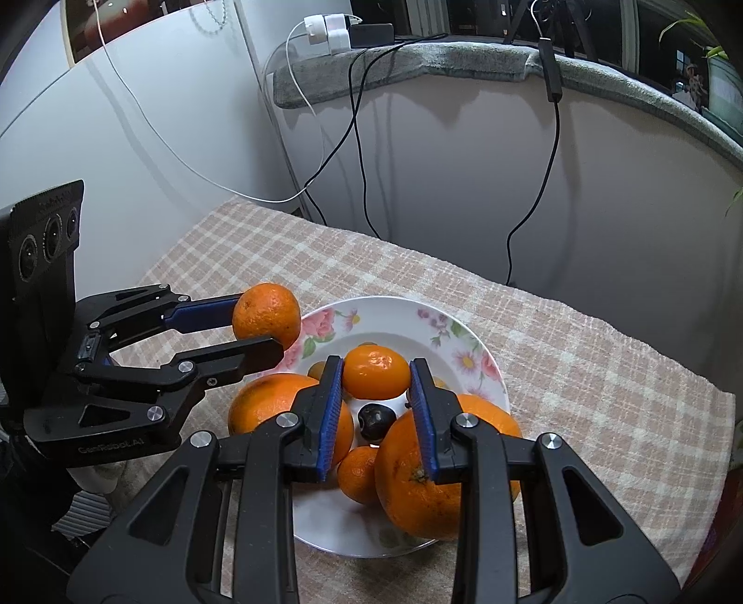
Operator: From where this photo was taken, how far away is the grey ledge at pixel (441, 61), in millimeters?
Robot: 230 millimeters
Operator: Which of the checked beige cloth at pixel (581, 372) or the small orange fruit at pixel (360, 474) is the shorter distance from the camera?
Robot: The small orange fruit
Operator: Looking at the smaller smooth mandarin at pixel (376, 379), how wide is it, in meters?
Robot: 0.027 meters
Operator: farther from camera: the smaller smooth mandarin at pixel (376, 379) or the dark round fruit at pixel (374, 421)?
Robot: The dark round fruit
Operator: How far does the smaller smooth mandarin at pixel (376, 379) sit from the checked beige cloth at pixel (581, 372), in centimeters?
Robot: 18.0 centimeters
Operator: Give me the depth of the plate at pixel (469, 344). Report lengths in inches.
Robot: 7.1 inches
